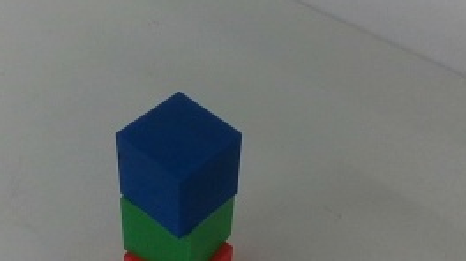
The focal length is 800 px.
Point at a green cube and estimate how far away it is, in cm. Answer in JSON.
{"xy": [177, 254], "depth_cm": 45.8}
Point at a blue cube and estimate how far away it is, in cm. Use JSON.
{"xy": [177, 147], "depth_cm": 42.4}
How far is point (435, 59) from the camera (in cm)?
71.9
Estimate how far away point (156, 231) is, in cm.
45.7
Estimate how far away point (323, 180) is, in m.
0.61
